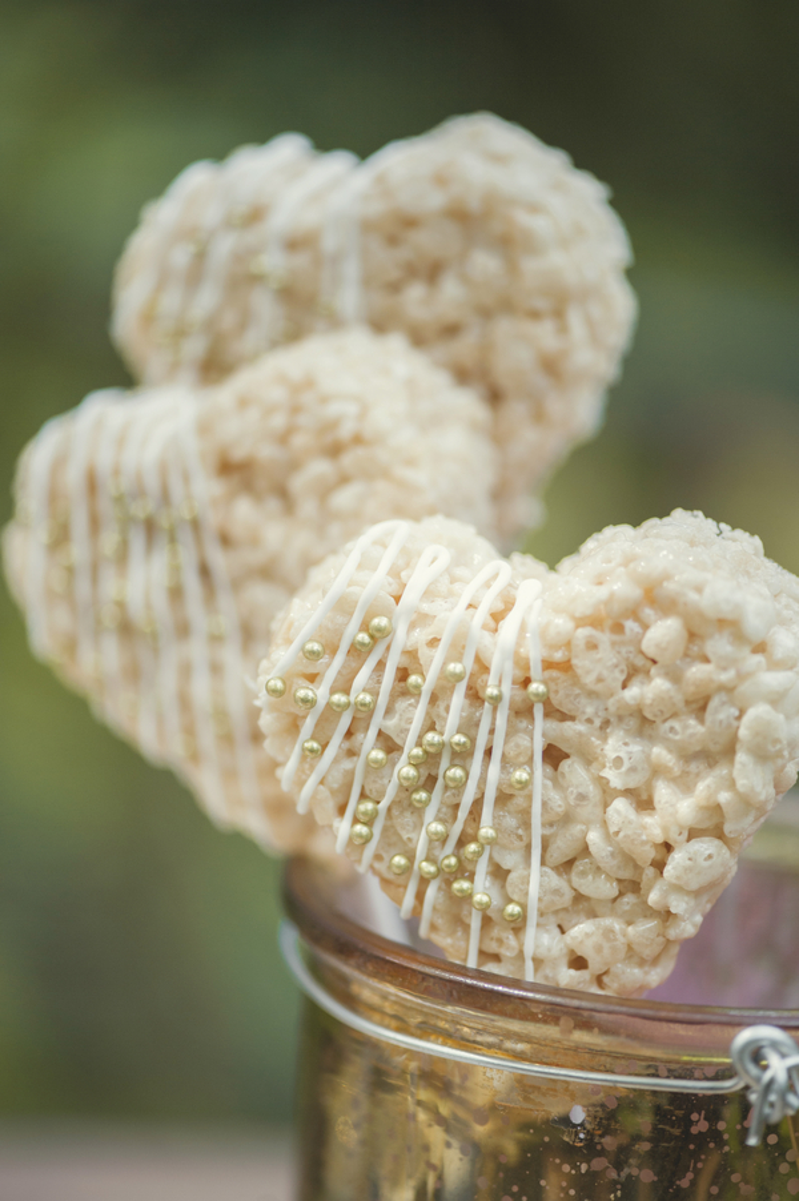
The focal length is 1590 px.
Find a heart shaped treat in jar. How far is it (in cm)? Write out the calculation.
Pixel: (401, 269)
Opposite edges: (129, 241), (633, 309)
Apparent size = √((633 - 129)² + (309 - 241)²) = 509 px
Real size ≈ 7.8 cm
Distance = focal length · real size / apparent size = 1590 · 7.8 / 509 = 24.4 cm
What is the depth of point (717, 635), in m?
0.18
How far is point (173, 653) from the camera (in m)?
0.24
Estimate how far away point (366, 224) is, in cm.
24.1
